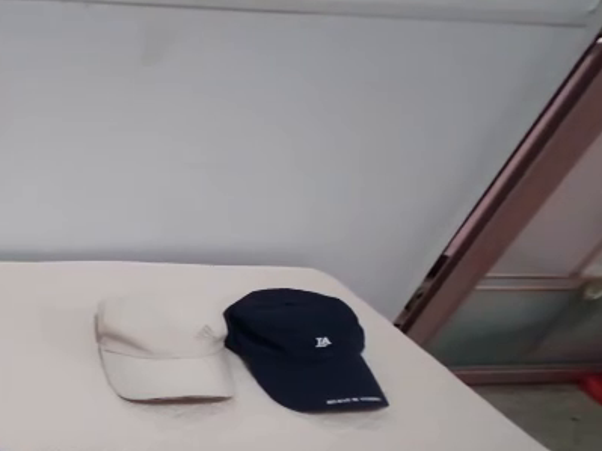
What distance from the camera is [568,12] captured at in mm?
998

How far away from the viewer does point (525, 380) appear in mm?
1618

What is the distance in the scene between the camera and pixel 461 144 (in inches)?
41.75

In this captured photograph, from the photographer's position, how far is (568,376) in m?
1.63

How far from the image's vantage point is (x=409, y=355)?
2.466 feet

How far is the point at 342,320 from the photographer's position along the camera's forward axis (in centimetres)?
65.5

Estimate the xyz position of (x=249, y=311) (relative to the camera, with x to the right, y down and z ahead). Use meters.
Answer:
(-0.056, 0.144, 0.659)

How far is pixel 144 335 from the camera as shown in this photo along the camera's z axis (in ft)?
1.84

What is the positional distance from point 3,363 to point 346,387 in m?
0.41

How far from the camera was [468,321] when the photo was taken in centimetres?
148.4

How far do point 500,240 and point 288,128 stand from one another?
1.708ft

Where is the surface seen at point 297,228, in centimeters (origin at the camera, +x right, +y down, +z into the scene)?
(-0.8, 0.8, 107.2)

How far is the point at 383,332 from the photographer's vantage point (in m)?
0.81

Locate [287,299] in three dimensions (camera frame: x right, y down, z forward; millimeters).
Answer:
(-11, 128, 689)
